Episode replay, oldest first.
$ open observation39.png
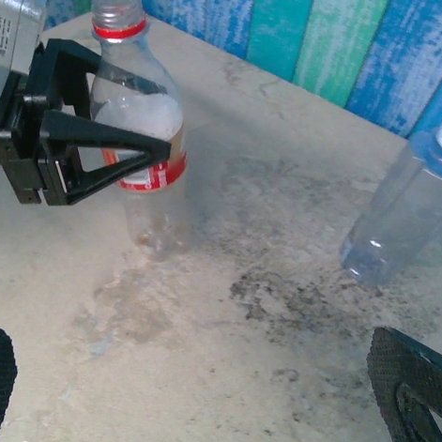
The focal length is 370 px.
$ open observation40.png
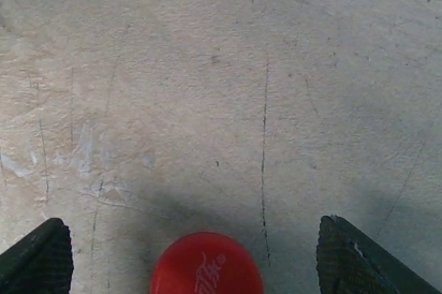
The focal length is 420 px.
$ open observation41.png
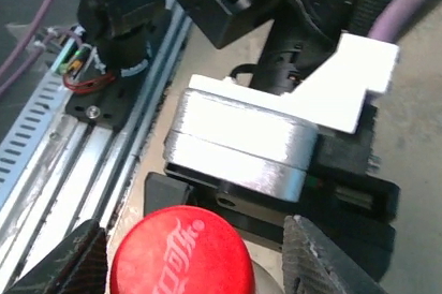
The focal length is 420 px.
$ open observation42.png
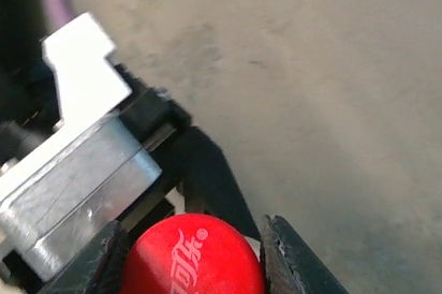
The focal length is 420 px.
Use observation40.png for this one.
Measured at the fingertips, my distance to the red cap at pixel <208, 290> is twenty-one millimetres.
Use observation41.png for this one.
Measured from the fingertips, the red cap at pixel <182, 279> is thirteen millimetres away.
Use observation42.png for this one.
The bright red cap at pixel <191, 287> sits eighty-three millimetres from the camera.
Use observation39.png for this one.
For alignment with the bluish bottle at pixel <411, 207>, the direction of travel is right.
